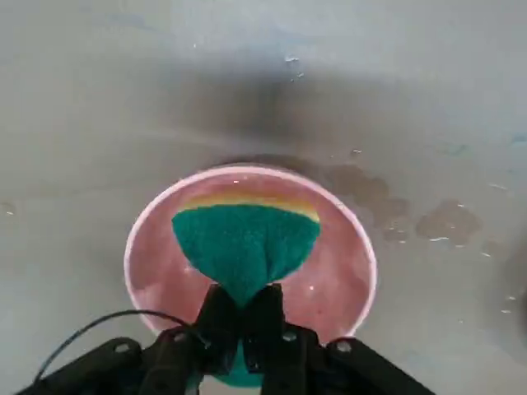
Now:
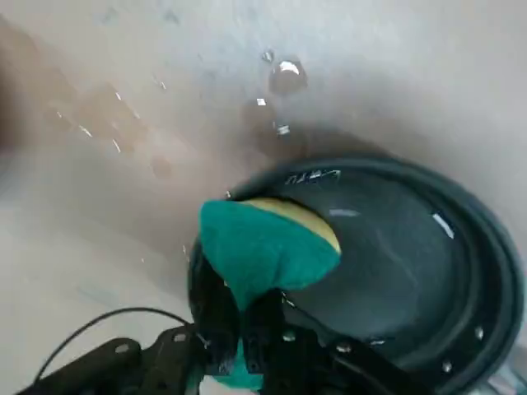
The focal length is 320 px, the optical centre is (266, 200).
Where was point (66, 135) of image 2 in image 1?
[404, 245]
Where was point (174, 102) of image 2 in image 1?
[511, 199]
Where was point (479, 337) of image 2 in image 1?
out of view
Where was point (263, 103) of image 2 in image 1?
out of view
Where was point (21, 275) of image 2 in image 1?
hidden
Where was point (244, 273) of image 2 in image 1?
moved
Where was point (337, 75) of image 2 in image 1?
out of view
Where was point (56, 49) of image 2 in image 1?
[406, 184]
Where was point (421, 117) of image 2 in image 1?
out of view
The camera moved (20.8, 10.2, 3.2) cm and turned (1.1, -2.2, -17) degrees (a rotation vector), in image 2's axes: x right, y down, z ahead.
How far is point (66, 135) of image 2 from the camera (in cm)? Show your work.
In image 1: (404, 245)
Lens distortion: small
With the camera's turn undone = (404, 245) rotated by (-1.1, 2.2, 17) degrees = (399, 293)
Shift in x = 399 - 66 = 333 px
Pixels from centre = 399 - 266 = 133 px
Depth = (focal length × move right - pixels from centre × move ahead) / shift = (320 × 20.8 - 133 × 3.2) / 333 = (6656 - 425.6) / 333 = 6230.4 / 333 = 18.7 cm
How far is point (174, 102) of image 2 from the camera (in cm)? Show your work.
In image 1: (511, 199)
Lens distortion: small
With the camera's turn undone = (511, 199) rotated by (-1.1, 2.2, 17) degrees = (520, 281)
Shift in x = 520 - 174 = 346 px
Pixels from centre = 520 - 266 = 254 px
Depth = (focal length × move right - pixels from centre × move ahead) / shift = (320 × 20.8 - 254 × 3.2) / 346 = (6656 - 812.8) / 346 = 5843.2 / 346 = 16.9 cm
